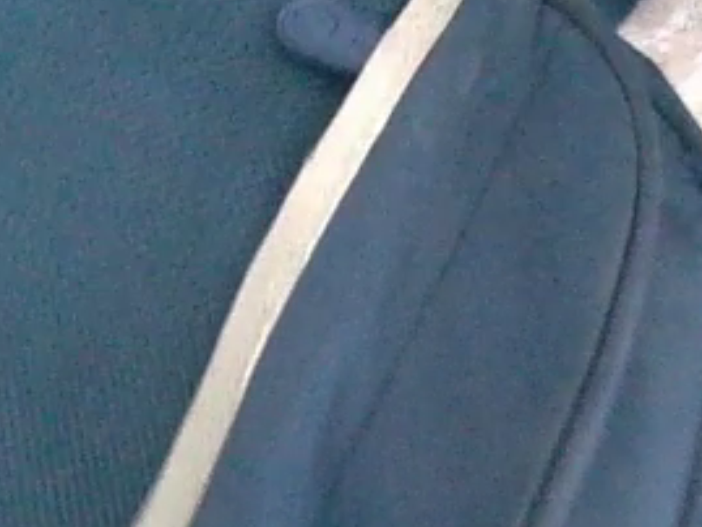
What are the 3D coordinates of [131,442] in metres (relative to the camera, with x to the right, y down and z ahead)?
(-0.039, 0.032, 0.181)

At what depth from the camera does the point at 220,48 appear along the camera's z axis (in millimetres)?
214

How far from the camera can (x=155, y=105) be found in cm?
20.8

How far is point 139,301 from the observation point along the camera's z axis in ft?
0.627

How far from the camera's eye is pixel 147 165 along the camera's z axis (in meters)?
0.203

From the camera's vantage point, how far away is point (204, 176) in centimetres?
20.2

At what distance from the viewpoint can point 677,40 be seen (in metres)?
0.364

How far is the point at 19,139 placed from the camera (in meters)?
0.204

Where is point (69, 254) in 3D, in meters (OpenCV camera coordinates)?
(-0.053, -0.001, 0.194)

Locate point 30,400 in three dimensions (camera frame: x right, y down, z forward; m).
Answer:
(-0.058, 0.025, 0.183)

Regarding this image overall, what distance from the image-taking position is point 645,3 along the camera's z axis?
0.370 metres

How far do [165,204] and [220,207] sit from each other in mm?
11

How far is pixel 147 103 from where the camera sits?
20.8cm
